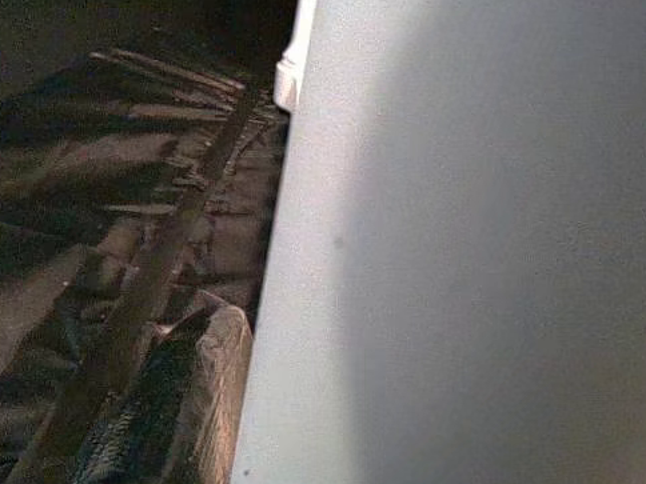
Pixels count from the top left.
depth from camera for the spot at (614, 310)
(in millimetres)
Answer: I'd estimate 64 mm.
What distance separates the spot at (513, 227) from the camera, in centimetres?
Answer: 6.1 cm.
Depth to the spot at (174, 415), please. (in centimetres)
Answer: 6.8 cm or so.
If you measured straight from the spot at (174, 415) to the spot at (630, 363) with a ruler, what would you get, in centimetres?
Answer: Around 5.6 cm.
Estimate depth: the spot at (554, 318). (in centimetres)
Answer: That's 6.4 cm.
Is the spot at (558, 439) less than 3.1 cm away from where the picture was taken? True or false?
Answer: False
